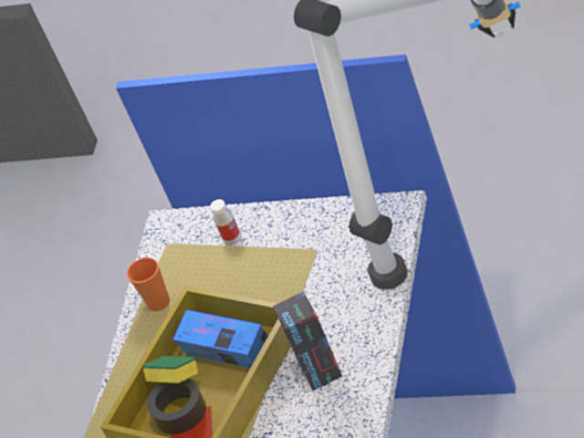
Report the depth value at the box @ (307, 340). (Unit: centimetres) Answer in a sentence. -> The depth is 408cm.
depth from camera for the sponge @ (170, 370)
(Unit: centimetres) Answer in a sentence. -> I'd say 418cm.
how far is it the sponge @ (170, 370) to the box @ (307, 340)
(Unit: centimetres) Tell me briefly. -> ~30cm
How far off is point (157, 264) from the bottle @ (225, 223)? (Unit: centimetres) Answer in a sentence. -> My estimate is 19cm.
